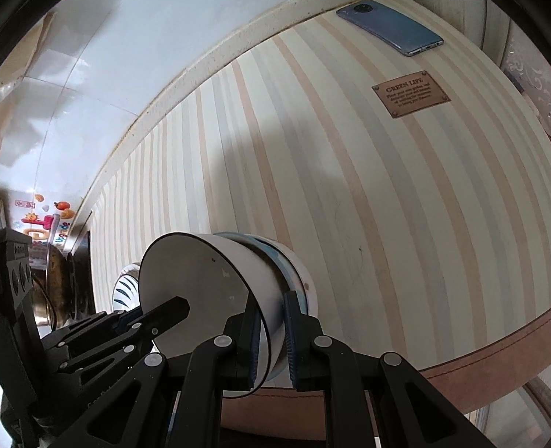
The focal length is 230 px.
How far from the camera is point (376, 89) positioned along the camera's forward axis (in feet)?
0.637

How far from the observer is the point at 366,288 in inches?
7.02

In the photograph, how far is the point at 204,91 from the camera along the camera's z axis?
0.328 m

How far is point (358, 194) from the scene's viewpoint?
0.193 m

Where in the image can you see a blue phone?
(390, 26)

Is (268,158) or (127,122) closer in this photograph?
(268,158)

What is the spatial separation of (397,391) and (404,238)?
0.482ft

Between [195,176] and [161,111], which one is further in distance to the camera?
[161,111]

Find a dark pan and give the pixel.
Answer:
(58, 283)

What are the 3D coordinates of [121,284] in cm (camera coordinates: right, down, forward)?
(-24.9, 9.3, 29.7)

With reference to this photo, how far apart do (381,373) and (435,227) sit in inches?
5.80

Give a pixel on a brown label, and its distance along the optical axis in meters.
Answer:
(411, 94), 0.176 meters

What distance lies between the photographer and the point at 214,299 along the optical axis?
173mm

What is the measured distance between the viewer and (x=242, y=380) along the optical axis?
0.061 m

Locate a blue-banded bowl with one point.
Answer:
(291, 272)

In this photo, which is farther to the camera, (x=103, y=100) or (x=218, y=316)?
(x=103, y=100)

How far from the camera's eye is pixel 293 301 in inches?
4.16

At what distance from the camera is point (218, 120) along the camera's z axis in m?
0.295

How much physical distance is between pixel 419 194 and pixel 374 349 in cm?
14.0

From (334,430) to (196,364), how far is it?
0.153ft

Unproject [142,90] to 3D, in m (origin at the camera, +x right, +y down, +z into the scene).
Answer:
(-0.241, -0.251, 0.312)
